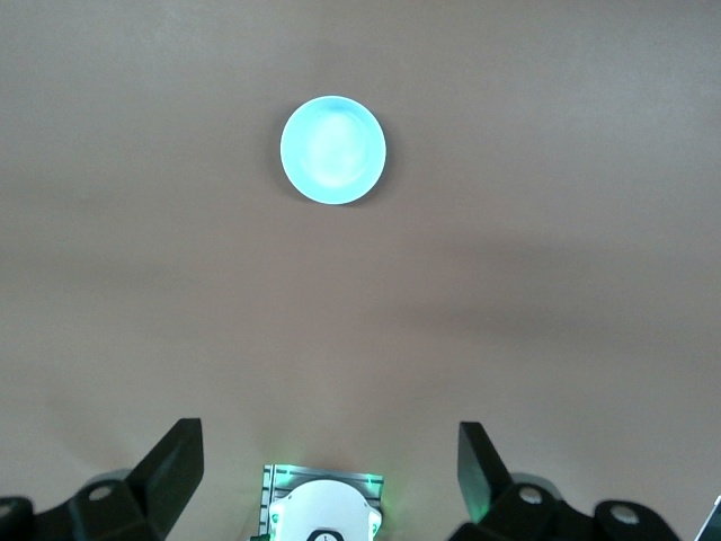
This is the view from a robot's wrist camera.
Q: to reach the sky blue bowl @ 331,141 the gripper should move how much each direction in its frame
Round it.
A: left: 2cm; up: 18cm; forward: 39cm
